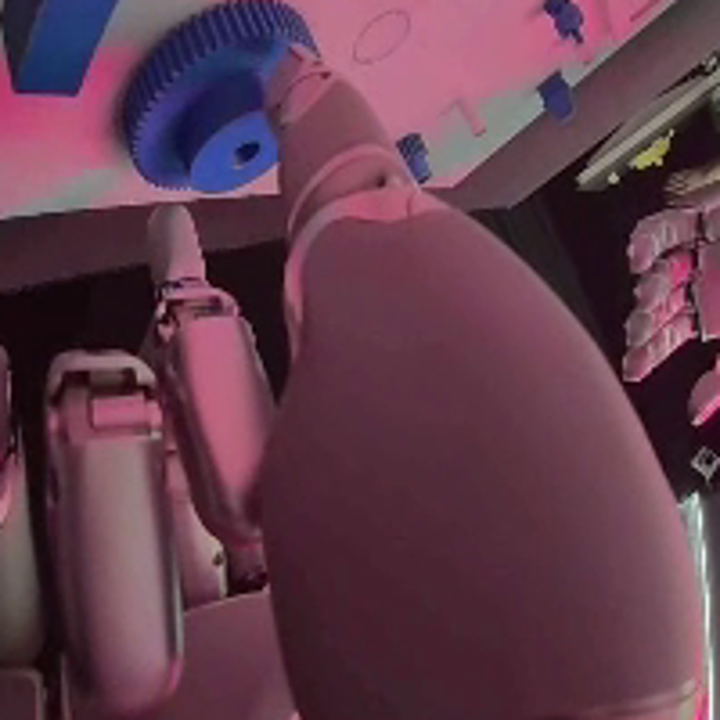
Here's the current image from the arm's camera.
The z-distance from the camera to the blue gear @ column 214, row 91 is 0.112 m.
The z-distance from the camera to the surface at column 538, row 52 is 0.240 m.
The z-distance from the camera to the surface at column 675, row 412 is 2.388 m.
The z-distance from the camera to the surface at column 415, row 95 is 0.213 m.
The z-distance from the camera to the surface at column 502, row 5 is 0.177 m.
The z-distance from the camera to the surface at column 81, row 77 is 0.067 m.
